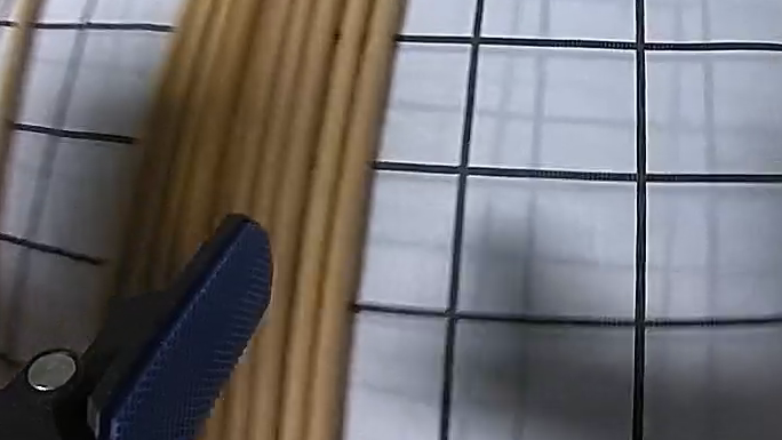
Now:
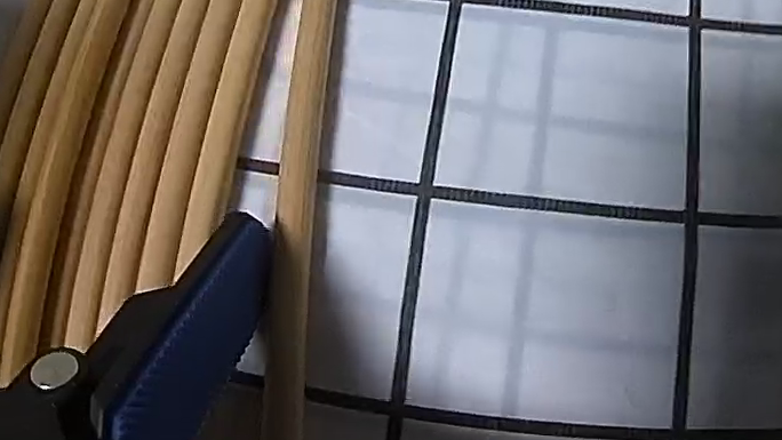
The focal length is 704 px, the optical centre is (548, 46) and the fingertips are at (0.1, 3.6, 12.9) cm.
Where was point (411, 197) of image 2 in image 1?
[454, 175]
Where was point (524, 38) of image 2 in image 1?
[522, 64]
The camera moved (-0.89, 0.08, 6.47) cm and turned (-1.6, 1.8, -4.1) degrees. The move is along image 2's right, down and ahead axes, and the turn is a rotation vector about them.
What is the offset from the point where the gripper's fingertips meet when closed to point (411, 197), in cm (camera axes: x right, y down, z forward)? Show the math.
Match in image 1: (454, 175)
Lens distortion: small
Without the rotation = (454, 175) rotated by (1.6, -1.8, 4.1) degrees = (424, 148)
Shift in y = 148 - 197 = -49 px
Pixels from centre = 148 - 46 = 102 px
Depth = (focal length · move down - pixels from centre · move ahead) / shift = (704 · 0.08 - 102 · 6.47) / (-49) = (56.32 - 659.94) / (-49) = -603.62 / (-49) = 12.3 cm
Right of the camera = (x - centre x) · depth / focal length = (411 - 548) · 12.3 / 704 = -2.4 cm
Down from the camera = (y - centre y) · depth / focal length = (197 - 46) · 12.3 / 704 = 2.6 cm
Offset = (right, down, depth) - fingertips = (-2.4, 2.6, 12.3) - (0.1, 3.6, 12.9) = (-2.5, -1.0, -0.6) cm
Between the fingers? maybe
